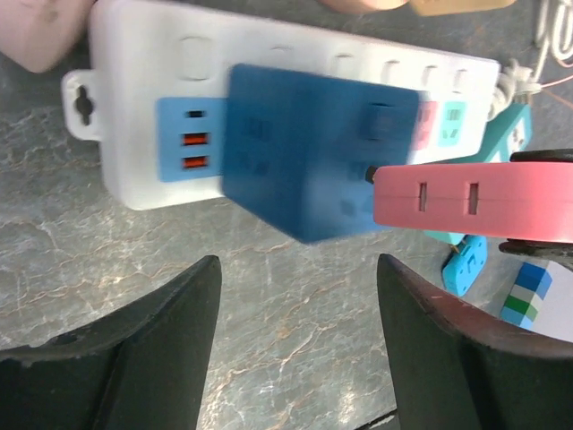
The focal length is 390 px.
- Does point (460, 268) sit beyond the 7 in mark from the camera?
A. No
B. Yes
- B.
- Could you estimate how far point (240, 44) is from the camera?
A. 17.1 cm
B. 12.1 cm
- A.
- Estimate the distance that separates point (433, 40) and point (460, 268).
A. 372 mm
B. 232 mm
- B.
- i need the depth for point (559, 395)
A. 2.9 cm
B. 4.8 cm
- B.
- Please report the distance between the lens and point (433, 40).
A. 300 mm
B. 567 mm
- A.
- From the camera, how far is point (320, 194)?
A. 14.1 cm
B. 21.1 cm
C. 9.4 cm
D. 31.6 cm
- A.
